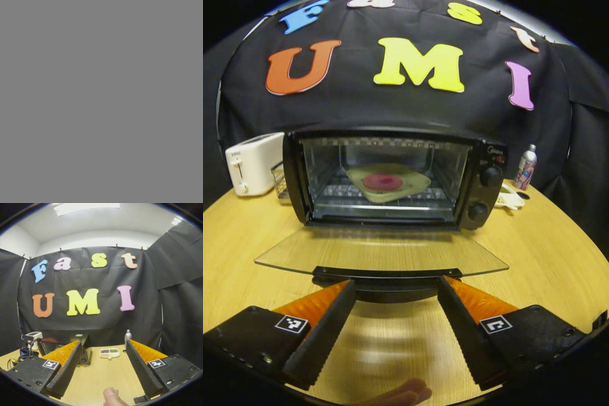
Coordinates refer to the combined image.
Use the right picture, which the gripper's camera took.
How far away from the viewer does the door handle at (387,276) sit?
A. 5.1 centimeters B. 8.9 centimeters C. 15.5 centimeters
C.
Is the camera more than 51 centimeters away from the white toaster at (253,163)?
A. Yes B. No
B.
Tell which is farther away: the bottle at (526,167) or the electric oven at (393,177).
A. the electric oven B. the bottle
B.
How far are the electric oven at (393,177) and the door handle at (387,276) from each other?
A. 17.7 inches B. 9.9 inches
B.
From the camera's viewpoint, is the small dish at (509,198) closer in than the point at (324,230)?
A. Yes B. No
B.
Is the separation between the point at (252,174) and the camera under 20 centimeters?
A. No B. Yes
A.
